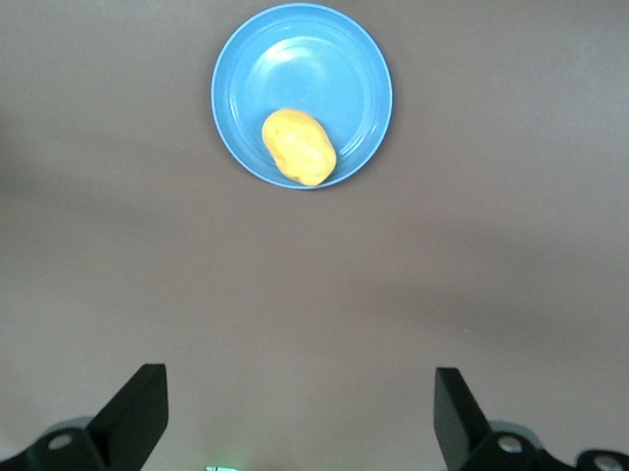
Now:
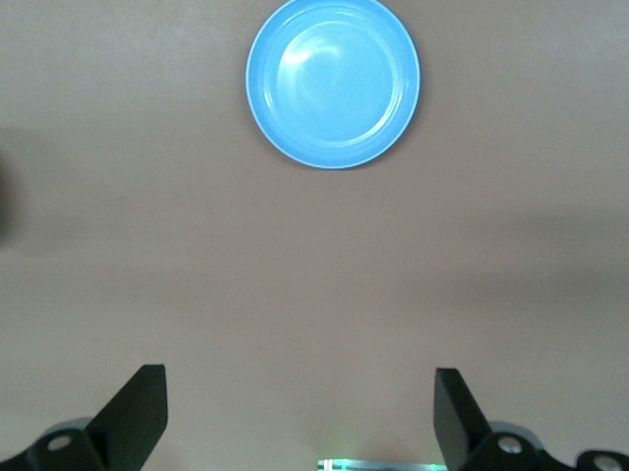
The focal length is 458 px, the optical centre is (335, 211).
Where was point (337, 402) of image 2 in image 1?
[238, 413]
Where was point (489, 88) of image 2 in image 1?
[454, 143]
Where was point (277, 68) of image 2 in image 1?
[247, 73]
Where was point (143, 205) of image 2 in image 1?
[76, 176]
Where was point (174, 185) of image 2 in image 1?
[115, 163]
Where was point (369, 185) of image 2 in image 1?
[316, 209]
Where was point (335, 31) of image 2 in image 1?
[316, 48]
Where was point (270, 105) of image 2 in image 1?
[233, 108]
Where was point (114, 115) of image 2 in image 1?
[64, 75]
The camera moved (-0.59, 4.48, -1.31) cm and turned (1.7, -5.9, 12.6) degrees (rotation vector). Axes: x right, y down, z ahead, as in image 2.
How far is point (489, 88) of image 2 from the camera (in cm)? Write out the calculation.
Same point in image 1: (454, 143)
Lens distortion: small
Corrected for the turn = (454, 143) rotated by (-1.7, 5.9, -12.6) degrees = (488, 125)
Disparity in y = 125 - 88 = 37 px
Pixels from centre = 125 - 211 = -86 px
Depth = (focal length × move down - pixels from centre × move ahead) / disparity = (458 × 4.48 - (-86) × (-1.31)) / 37 = (2051.84 - 112.66) / 37 = 1939.18 / 37 = 52.4 cm
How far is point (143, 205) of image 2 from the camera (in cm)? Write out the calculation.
Same point in image 1: (76, 176)
Lens distortion: small
Corrected for the turn = (76, 176) rotated by (-1.7, 5.9, -12.6) degrees = (135, 240)
Disparity in y = 240 - 205 = 35 px
Pixels from centre = 240 - 211 = 29 px
Depth = (focal length × move down - pixels from centre × move ahead) / disparity = (458 × 4.48 - 29 × (-1.31)) / 35 = (2051.84 - (-37.99)) / 35 = 2089.83 / 35 = 59.7 cm
